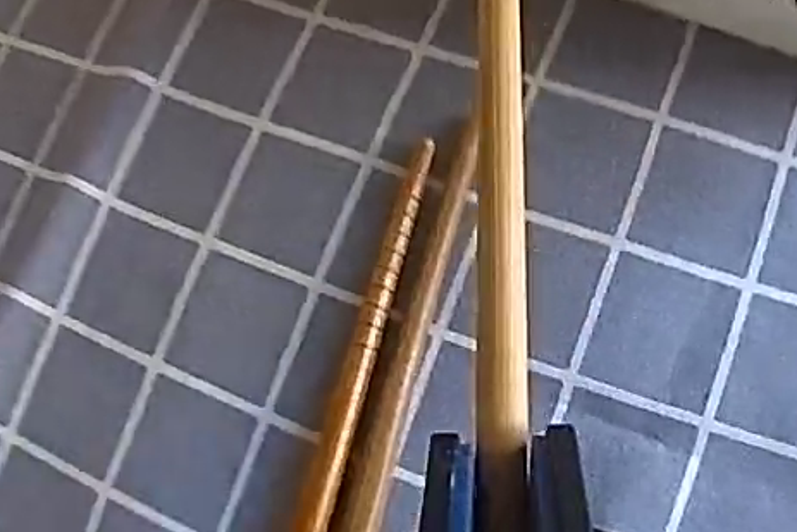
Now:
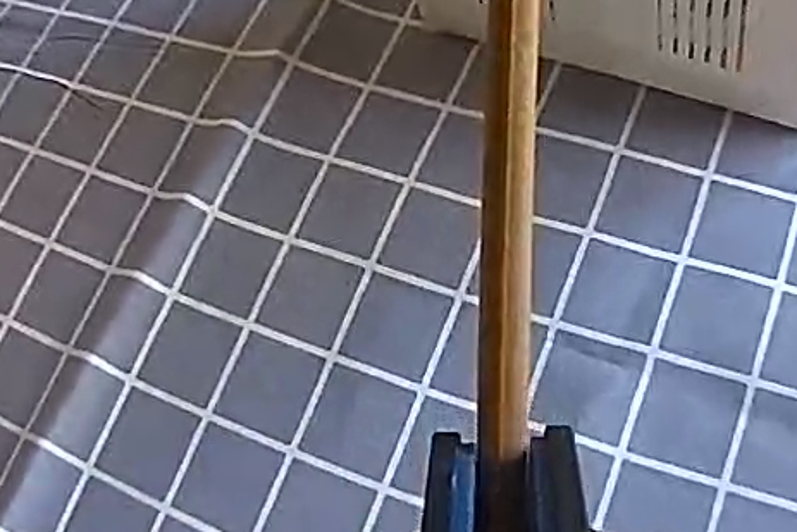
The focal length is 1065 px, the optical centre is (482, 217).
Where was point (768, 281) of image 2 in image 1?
out of view
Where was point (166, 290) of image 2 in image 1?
[48, 313]
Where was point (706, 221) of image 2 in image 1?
[782, 226]
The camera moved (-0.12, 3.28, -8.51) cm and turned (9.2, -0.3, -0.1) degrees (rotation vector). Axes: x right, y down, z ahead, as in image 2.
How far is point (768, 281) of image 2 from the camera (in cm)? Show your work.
In image 1: out of view, so can't triangulate
Depth by eye ~ 26.9 cm
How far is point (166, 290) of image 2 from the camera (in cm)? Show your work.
In image 1: (48, 313)
Lens distortion: too large to triangulate
Depth by eye ~ 29.3 cm
